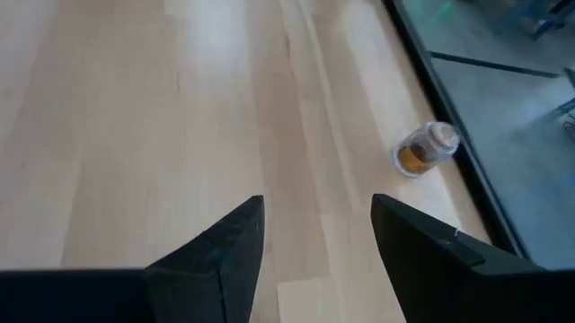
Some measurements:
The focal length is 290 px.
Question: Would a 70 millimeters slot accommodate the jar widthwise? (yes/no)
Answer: yes

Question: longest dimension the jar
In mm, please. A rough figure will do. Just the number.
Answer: 67

